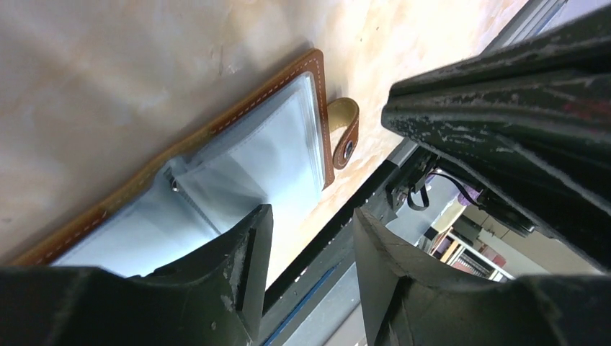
Question: Is the gap between the camera and point 138,176 smaller than 4.4cm?
Answer: No

Question: Find the distance between point 11,203 and point 138,176.
Answer: Around 3.3cm

Question: Work out how far point 351,42 is from the camera's viewpoint.
Answer: Around 15.1cm

Question: Compute the depth of point 289,169 in camera coordinates.
Answer: Around 15.1cm

Question: Tell me the distance between point 552,198 and point 289,169.
Answer: Around 10.2cm

Question: What's the camera's distance to point 11,203?
Answer: Around 8.4cm

Question: Point 75,163 — depth?
Answer: Around 9.0cm

